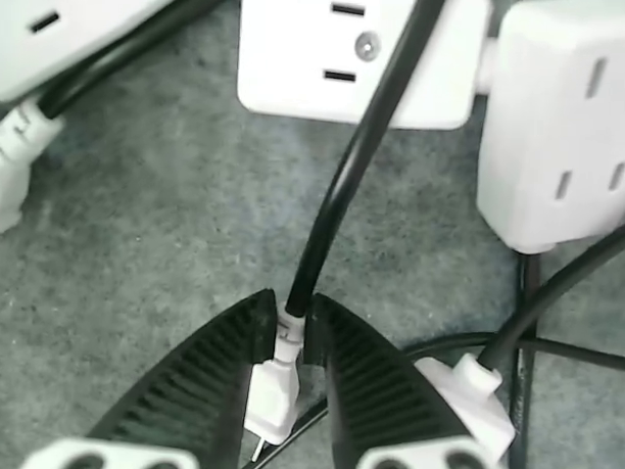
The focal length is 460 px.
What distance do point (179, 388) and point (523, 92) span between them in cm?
9.0

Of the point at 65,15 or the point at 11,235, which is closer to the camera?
the point at 65,15

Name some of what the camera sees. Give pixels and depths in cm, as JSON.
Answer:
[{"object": "pinched plug", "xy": [275, 397], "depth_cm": 13.0}]

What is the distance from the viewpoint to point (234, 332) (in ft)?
0.359

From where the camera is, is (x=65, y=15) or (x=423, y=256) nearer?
(x=65, y=15)

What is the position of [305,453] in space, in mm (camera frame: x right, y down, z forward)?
(-2, 70, 147)

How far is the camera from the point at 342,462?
0.084 m

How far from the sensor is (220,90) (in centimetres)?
12.0

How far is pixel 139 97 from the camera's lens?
0.403 ft

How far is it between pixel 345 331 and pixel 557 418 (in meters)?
0.076

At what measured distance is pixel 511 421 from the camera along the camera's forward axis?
13.8 centimetres

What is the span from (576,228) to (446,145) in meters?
0.036

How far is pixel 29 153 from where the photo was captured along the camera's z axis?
112 mm

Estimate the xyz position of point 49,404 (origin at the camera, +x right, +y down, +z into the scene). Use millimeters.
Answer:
(-85, 55, 151)

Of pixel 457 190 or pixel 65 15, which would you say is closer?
pixel 65 15

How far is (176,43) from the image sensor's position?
0.118 meters

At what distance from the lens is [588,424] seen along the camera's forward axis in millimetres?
136

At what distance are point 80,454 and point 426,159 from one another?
0.320ft
